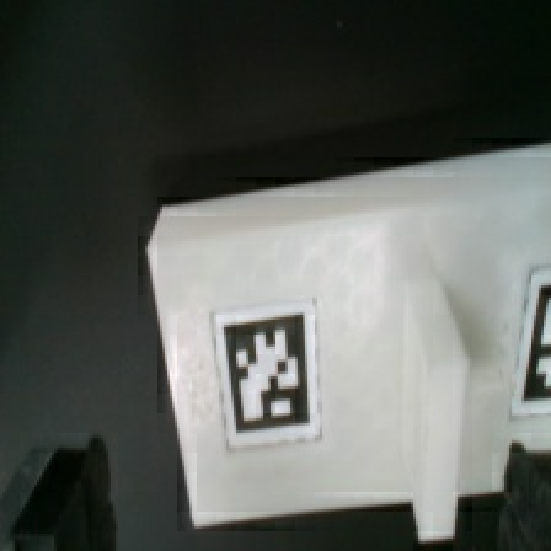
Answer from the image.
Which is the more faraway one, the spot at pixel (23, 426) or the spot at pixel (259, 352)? spot at pixel (23, 426)
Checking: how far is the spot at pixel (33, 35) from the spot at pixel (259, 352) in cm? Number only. 7
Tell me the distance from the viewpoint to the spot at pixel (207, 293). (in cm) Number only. 9
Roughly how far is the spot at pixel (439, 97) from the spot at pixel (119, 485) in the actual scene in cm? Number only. 12
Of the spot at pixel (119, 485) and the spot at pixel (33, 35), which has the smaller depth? spot at pixel (33, 35)
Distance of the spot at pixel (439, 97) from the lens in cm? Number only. 9
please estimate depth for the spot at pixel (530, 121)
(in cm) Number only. 9
